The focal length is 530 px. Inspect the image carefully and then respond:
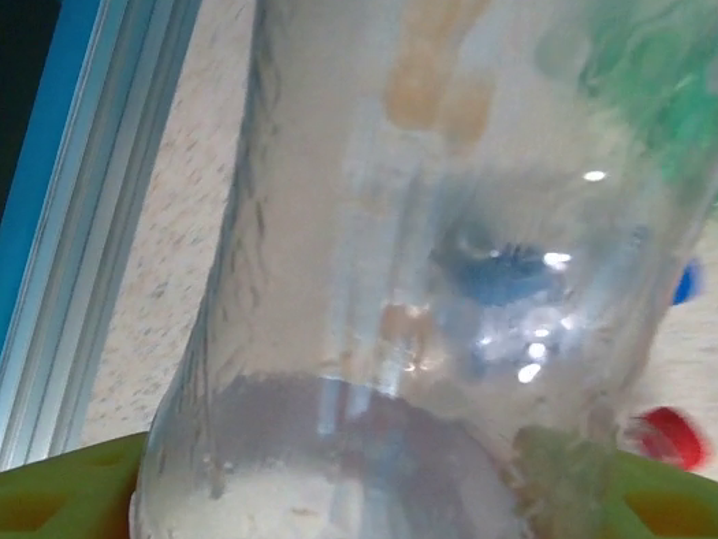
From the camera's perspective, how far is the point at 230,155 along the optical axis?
0.27m

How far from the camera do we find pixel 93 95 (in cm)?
27.6

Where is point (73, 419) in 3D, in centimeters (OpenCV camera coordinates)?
(-14.8, 7.7, 26.7)

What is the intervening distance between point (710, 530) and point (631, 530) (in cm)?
1.0

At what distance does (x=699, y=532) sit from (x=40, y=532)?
78 mm

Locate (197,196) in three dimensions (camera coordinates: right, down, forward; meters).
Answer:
(-0.084, -0.038, 0.273)

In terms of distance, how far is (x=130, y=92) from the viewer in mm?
278

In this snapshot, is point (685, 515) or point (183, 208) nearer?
point (685, 515)

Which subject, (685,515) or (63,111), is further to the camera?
(63,111)

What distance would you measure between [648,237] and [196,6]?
269 millimetres

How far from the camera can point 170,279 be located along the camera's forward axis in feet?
0.89

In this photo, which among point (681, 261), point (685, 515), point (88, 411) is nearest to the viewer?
point (685, 515)

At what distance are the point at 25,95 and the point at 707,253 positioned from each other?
1.224 ft

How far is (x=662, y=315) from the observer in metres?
0.29

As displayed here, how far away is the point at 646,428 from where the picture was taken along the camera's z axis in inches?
10.34

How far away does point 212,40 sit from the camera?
0.28m

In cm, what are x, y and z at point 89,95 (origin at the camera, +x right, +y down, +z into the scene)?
(-14.4, -9.3, 27.6)

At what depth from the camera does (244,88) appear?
27.6 centimetres

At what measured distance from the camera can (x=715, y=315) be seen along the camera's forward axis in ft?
0.97

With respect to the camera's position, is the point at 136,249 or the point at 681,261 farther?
the point at 681,261

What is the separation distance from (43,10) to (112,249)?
128 mm

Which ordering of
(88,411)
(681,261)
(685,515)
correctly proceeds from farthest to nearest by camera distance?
(681,261)
(88,411)
(685,515)

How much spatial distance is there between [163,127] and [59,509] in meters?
0.24
